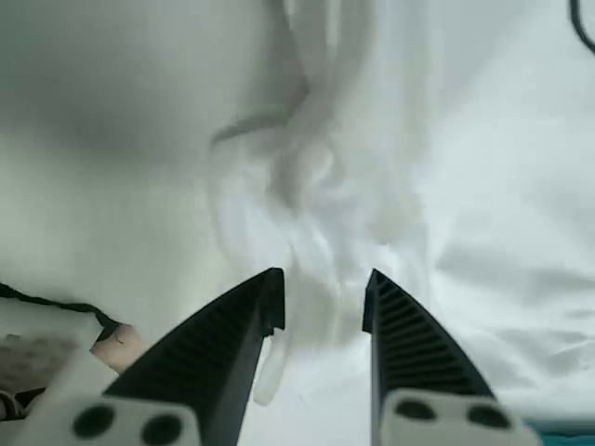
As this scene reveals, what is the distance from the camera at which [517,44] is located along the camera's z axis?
131 mm

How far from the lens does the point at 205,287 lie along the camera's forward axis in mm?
173

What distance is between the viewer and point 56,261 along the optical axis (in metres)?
0.168

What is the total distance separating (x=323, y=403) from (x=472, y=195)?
0.401ft

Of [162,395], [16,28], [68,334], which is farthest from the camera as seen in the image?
[68,334]

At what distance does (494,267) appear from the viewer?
0.166 m

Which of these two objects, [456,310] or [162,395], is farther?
[456,310]

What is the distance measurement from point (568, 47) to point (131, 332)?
195mm

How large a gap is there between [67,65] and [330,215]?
101 mm

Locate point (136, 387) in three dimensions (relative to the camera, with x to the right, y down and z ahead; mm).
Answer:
(-33, 32, 83)

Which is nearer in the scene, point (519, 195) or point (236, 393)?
point (236, 393)

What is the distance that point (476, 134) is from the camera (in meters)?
0.143

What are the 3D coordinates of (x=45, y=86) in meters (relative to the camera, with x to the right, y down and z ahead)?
(-0.086, -0.045, 0.139)

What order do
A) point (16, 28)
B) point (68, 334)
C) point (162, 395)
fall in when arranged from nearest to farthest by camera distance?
point (162, 395) < point (16, 28) < point (68, 334)

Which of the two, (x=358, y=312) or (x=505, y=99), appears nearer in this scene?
(x=505, y=99)

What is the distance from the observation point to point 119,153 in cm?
14.9

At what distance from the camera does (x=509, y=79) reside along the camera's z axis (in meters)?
0.135

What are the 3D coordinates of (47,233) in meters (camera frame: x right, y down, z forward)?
(-0.100, 0.004, 0.162)

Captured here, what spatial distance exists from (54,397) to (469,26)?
7.95 inches

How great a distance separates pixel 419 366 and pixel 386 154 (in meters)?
0.079

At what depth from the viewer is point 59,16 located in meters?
0.129

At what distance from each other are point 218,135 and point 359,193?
5.4cm

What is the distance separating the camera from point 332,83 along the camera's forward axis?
137 mm
